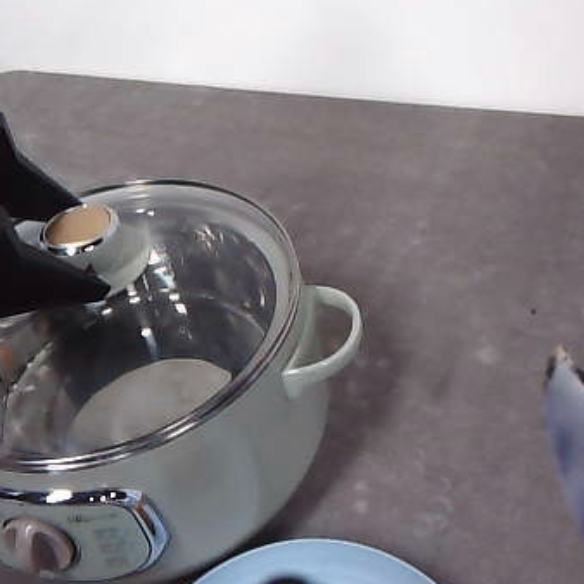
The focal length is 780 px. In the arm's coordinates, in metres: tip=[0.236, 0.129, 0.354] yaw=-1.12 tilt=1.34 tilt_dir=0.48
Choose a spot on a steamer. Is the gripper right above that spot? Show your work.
Steamer: pixel (227, 465)
Spot straight below the gripper: below the image
Gap right in the image: about -0.049 m
Gap up in the image: about 0.174 m
Image right, in the arm's axes = (cos(yaw), sin(yaw)) = (cos(-1.12), sin(-1.12)) = (0.436, -0.900)
Image up, in the arm's axes = (-sin(yaw), cos(yaw)) = (0.900, 0.436)
Move = gap right * image right + gap up * image up = -0.049 * (0.436, -0.900) + 0.174 * (0.900, 0.436) = (0.135, 0.120) m
New position = tip + move = (0.236, 0.129) + (0.135, 0.120) = (0.371, 0.249) m
Length of the move = sqrt(0.135^2 + 0.120^2) = 0.181 m
Lined up (within 0.02 m)? 0.181 >= 0.02, so no
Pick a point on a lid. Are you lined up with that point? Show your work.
Lid: pixel (177, 317)
Spot straight below the gripper: below the image
Gap right in the image: about -0.099 m
Gap up in the image: about 0.335 m
Image right, in the arm's axes = (cos(yaw), sin(yaw)) = (cos(-1.12), sin(-1.12)) = (0.436, -0.900)
Image up, in the arm's axes = (-sin(yaw), cos(yaw)) = (0.900, 0.436)
Move = gap right * image right + gap up * image up = -0.099 * (0.436, -0.900) + 0.335 * (0.900, 0.436) = (0.258, 0.235) m
New position = tip + move = (0.236, 0.129) + (0.258, 0.235) = (0.494, 0.364) m
Length of the move = sqrt(0.258^2 + 0.235^2) = 0.349 m
Lined up (within 0.02 m)? 0.349 >= 0.02, so no
